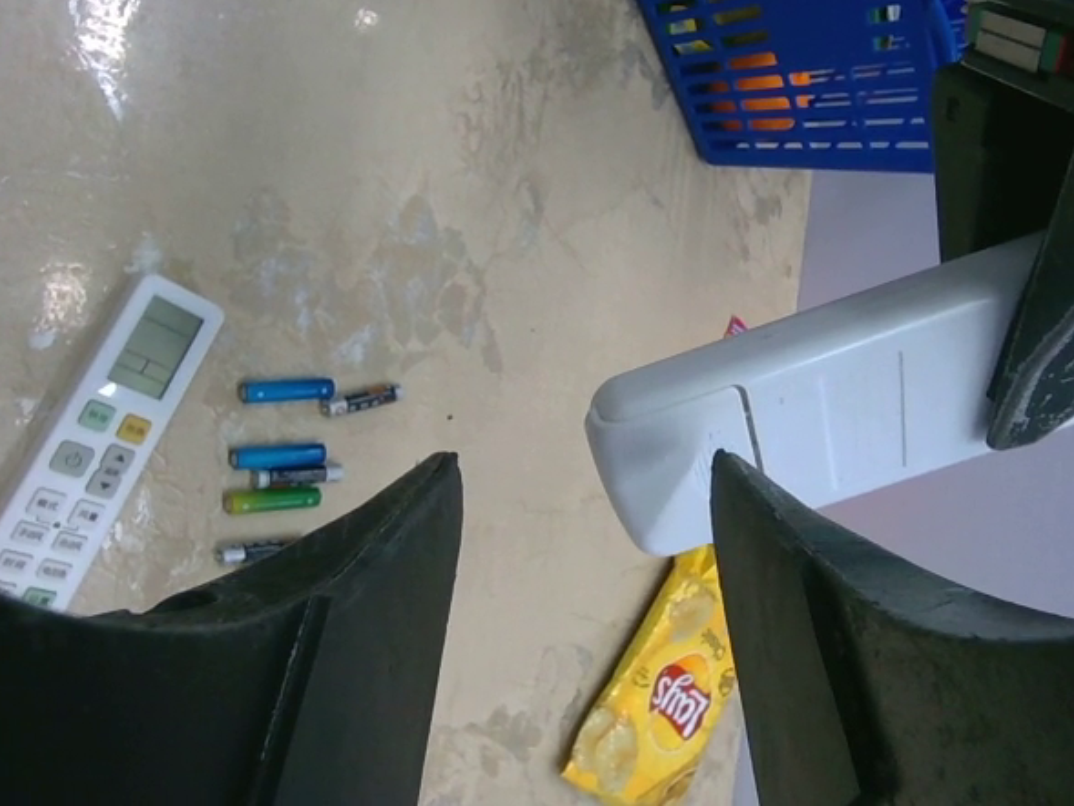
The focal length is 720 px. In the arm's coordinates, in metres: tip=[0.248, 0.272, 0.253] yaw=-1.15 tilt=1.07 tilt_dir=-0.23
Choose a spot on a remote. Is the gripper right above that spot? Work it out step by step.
Remote: pixel (57, 515)
Going straight down, the gripper lands at: (183, 382)
Offset right in the image: about -0.051 m
Offset up in the image: about -0.045 m
Image right, in the arm's axes = (cos(yaw), sin(yaw)) = (cos(-1.15), sin(-1.15)) = (0.408, -0.913)
Image up, in the arm's axes = (-sin(yaw), cos(yaw)) = (0.913, 0.408)
Move = offset right * image right + offset up * image up = -0.051 * (0.408, -0.913) + (-0.045) * (0.913, 0.408) = (-0.062, 0.028) m
Target = tip + move = (0.248, 0.272) + (-0.062, 0.028) = (0.186, 0.300) m
Distance to move = sqrt((-0.062)^2 + 0.028^2) = 0.068 m
Lined up (within 0.02 m)? 0.068 >= 0.02, so no
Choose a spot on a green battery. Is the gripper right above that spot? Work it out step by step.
Green battery: pixel (292, 496)
Going straight down, the gripper lands at: (183, 382)
Offset right in the image: about 0.043 m
Offset up in the image: about -0.058 m
Image right, in the arm's axes = (cos(yaw), sin(yaw)) = (cos(-1.15), sin(-1.15)) = (0.408, -0.913)
Image up, in the arm's axes = (-sin(yaw), cos(yaw)) = (0.913, 0.408)
Move = offset right * image right + offset up * image up = 0.043 * (0.408, -0.913) + (-0.058) * (0.913, 0.408) = (-0.035, -0.063) m
Target = tip + move = (0.248, 0.272) + (-0.035, -0.063) = (0.213, 0.209) m
Distance to move = sqrt((-0.035)^2 + (-0.063)^2) = 0.072 m
Lined up (within 0.02 m)? 0.072 >= 0.02, so no
